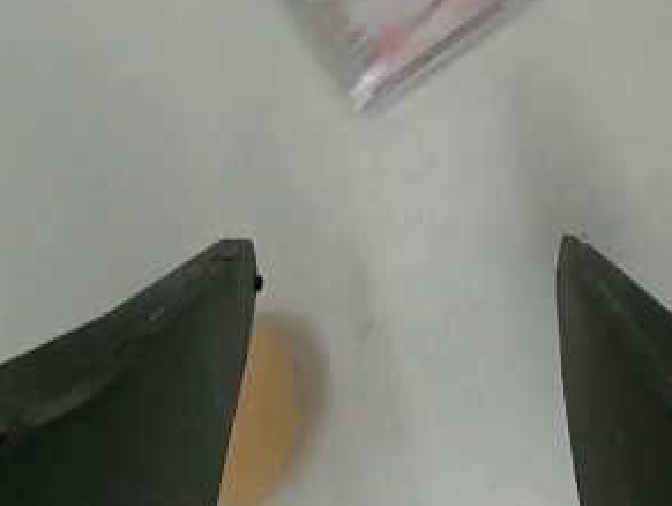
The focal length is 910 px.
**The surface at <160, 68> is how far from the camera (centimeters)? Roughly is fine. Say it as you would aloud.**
twenty-nine centimetres

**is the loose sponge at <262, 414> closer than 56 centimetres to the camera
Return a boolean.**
true

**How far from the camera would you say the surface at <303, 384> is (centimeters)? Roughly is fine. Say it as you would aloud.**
twenty-nine centimetres

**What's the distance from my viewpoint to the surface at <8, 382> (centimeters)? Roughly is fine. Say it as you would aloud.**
nine centimetres

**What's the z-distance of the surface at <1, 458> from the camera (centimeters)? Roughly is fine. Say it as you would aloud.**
seven centimetres

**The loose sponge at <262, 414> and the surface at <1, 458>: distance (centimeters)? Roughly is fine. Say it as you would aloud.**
twenty centimetres

